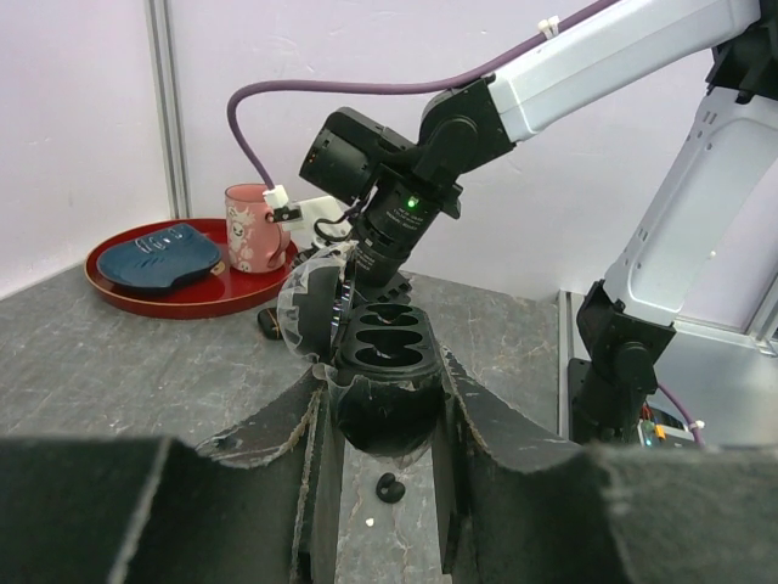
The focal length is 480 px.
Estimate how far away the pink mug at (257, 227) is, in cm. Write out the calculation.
True size ~ 13.2 cm
Edges: (255, 184), (261, 272)
Size in the image = sqrt((261 - 255)**2 + (272 - 184)**2) = 88 px
Depth = focal length * true size / size in the image = 480 * 13.2 / 88 = 72.0 cm
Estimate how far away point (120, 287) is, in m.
0.634
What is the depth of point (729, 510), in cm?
3.1
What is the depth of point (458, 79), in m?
0.366
